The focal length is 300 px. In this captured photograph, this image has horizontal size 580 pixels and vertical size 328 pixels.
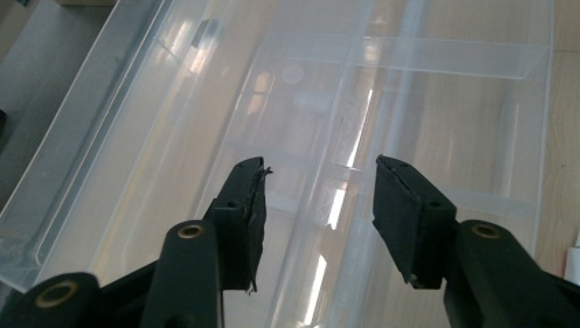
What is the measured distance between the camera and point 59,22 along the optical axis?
1.482m

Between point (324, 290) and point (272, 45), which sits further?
point (272, 45)

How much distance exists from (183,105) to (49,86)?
1.400 metres

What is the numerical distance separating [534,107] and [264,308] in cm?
30.2

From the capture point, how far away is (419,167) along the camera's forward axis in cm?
27.3

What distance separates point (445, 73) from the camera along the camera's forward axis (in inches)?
11.36

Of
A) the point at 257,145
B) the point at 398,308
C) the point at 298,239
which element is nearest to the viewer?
the point at 398,308

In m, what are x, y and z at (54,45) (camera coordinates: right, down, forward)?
(-1.148, -0.576, 1.431)

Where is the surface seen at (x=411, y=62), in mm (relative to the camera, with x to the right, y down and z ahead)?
(124, -105, 305)

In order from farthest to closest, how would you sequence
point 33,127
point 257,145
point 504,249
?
point 33,127 → point 257,145 → point 504,249

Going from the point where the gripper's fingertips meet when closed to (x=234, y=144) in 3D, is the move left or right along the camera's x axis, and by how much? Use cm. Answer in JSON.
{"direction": "left", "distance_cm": 7.2}

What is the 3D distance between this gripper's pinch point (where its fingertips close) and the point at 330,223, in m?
0.177

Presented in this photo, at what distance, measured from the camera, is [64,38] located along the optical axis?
1427 mm

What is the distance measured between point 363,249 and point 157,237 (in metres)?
0.216

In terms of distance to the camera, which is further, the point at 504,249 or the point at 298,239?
the point at 298,239

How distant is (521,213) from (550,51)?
15.9cm

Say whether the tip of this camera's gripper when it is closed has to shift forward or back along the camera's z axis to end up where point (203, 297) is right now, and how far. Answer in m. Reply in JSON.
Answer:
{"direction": "back", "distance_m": 0.060}

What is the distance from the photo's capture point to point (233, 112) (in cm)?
34.8

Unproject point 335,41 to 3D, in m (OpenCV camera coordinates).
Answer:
(0.053, -0.142, 0.343)

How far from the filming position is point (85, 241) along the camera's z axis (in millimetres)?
344

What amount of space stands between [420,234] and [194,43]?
16.12 inches

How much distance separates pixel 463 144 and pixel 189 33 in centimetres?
36.9

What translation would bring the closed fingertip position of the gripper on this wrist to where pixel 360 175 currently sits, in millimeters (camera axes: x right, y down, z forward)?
(57, 9, 173)

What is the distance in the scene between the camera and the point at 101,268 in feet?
1.071

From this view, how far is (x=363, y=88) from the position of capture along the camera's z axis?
314mm

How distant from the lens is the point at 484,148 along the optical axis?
263mm

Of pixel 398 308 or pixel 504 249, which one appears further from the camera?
pixel 398 308
